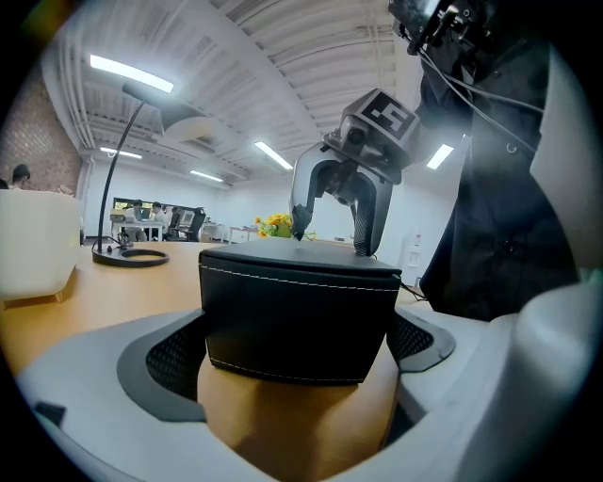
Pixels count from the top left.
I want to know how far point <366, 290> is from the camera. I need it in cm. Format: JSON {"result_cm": 8.2}
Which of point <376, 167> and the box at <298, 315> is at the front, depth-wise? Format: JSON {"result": "box at <298, 315>"}
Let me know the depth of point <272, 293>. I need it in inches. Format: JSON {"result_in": 3.4}
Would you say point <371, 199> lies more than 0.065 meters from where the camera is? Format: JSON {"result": true}
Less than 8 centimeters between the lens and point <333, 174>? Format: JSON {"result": false}
